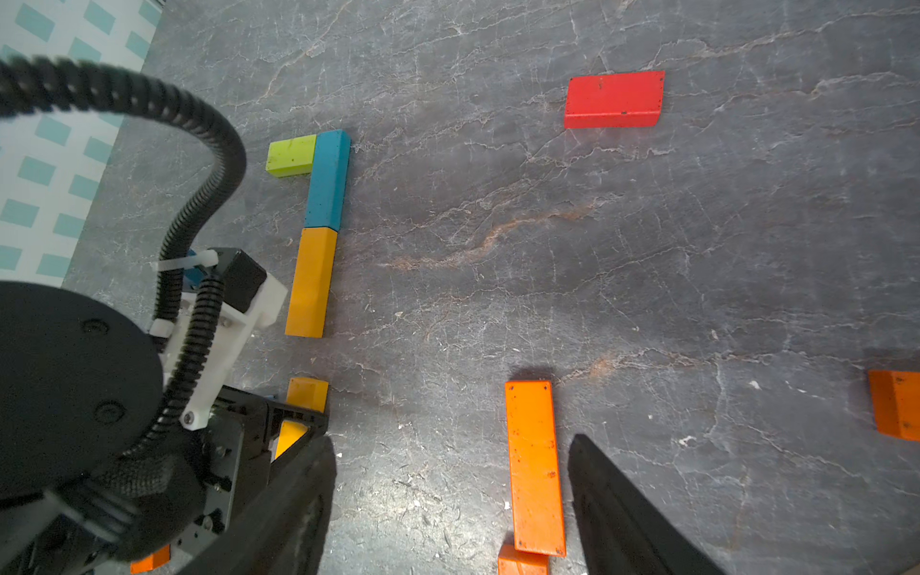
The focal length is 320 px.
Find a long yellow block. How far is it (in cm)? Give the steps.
Pixel: (317, 238)
Edge pixels: (293, 279), (329, 284)
Size in pixels = √((329 - 293)² + (284 - 279)²) = 36 px
Real size ≈ 3.3 cm
Distance = focal length · real size / size in pixels = 320 · 3.3 / 36 = 29.3 cm
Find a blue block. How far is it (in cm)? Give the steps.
Pixel: (333, 142)
Edge pixels: (322, 226), (335, 130)
Size in pixels = √((335 - 322)² + (226 - 130)²) = 97 px
Real size ≈ 8.8 cm
Distance = focal length · real size / size in pixels = 320 · 8.8 / 97 = 29.0 cm
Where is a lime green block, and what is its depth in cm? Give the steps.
Pixel: (289, 152)
Edge pixels: (289, 139), (294, 174)
Size in pixels = √((294 - 289)² + (174 - 139)²) = 35 px
Real size ≈ 3.4 cm
Distance = focal length · real size / size in pixels = 320 · 3.4 / 35 = 31.1 cm
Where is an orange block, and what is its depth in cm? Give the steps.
Pixel: (528, 396)
Edge pixels: (510, 471), (558, 467)
Size in pixels = √((558 - 510)² + (471 - 467)²) = 48 px
Real size ≈ 2.9 cm
Distance = focal length · real size / size in pixels = 320 · 2.9 / 48 = 19.3 cm
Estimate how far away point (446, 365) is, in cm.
24.1
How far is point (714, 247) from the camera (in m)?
0.199
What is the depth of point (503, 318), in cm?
23.3
